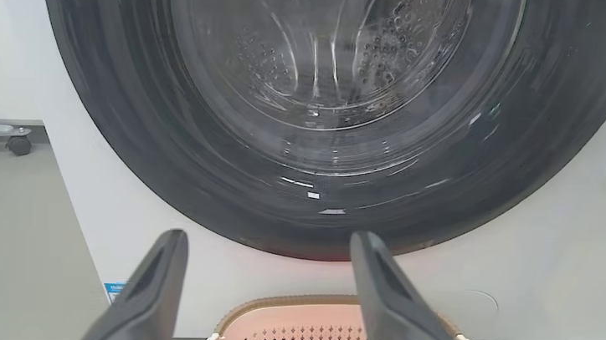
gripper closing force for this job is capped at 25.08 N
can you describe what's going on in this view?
the gripper's two grey fingers are pointing at the front of a white machine with a big round dark-rimmed glass door. a pinkish basket with small holes sits at the bottom between the fingers. off to the left there's a pale floor with a small dark caster wheel.
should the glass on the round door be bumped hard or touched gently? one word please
gently
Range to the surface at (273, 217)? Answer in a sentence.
It's roughly 41.7 centimeters from the lens.
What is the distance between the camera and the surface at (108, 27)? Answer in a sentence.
It's about 34.0 centimeters away.
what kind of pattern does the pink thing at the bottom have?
rows of small holes
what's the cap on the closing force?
25.08 N
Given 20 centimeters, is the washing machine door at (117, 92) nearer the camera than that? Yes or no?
No.
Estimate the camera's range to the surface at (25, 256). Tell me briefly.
About 73.2 centimeters.
